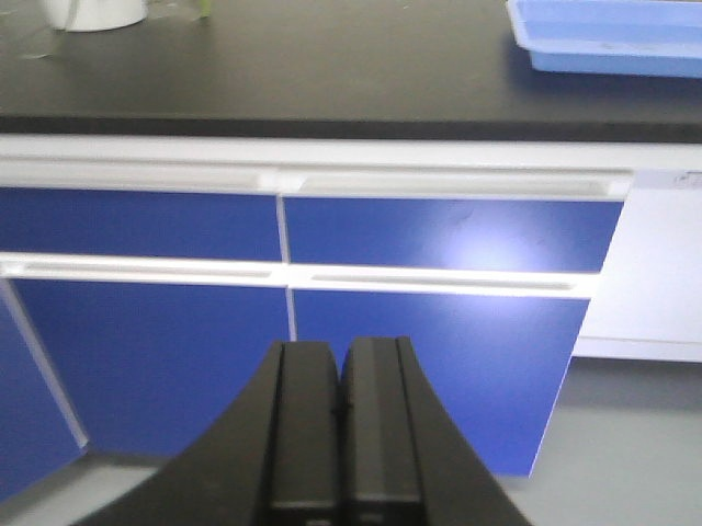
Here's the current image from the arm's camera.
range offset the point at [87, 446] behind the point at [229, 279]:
270 mm
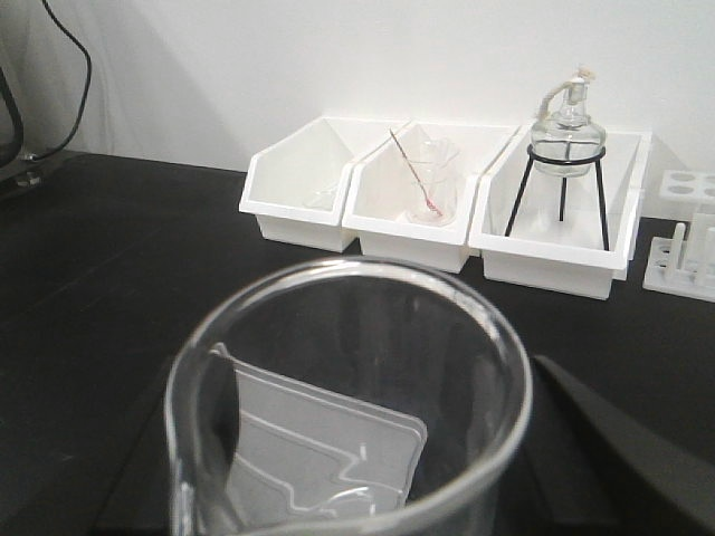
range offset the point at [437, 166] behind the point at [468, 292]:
637 mm
